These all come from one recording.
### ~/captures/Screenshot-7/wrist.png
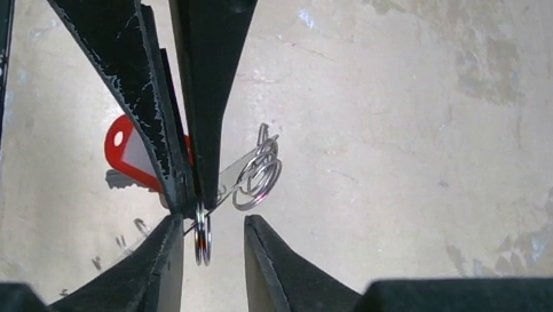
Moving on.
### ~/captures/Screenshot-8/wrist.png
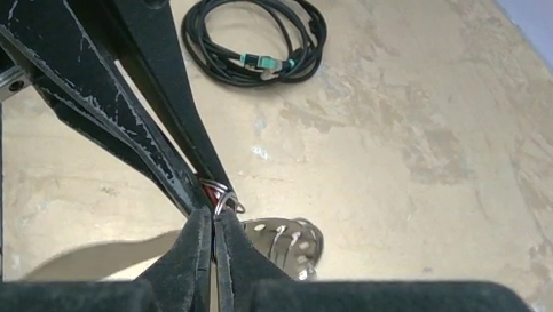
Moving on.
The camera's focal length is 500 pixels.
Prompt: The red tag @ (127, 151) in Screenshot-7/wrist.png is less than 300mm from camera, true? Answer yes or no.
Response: yes

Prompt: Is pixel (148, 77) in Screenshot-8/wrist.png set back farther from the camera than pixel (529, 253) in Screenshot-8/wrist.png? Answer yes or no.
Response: no

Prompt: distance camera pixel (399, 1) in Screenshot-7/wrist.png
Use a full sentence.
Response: The distance between the lens and pixel (399, 1) in Screenshot-7/wrist.png is 495mm.

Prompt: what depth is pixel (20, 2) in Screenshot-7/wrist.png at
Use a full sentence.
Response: Seen from the camera, pixel (20, 2) in Screenshot-7/wrist.png lies at a depth of 357mm.

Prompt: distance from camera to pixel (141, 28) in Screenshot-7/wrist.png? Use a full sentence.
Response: Pixel (141, 28) in Screenshot-7/wrist.png is at a depth of 99mm.

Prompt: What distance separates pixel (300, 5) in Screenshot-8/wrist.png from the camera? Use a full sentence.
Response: Pixel (300, 5) in Screenshot-8/wrist.png appears at a camera distance of 644mm.

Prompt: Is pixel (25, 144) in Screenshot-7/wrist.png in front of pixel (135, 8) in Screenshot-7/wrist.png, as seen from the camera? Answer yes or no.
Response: no

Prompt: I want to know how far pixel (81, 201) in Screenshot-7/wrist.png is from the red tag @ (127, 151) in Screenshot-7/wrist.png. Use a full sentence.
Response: Taking depth into account, pixel (81, 201) in Screenshot-7/wrist.png and the red tag @ (127, 151) in Screenshot-7/wrist.png are 186mm apart.

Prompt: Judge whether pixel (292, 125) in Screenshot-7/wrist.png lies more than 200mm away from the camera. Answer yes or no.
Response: yes

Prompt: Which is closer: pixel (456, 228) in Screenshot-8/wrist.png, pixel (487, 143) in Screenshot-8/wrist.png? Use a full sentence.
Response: Between pixel (456, 228) in Screenshot-8/wrist.png and pixel (487, 143) in Screenshot-8/wrist.png, the lens is nearest to pixel (456, 228) in Screenshot-8/wrist.png.

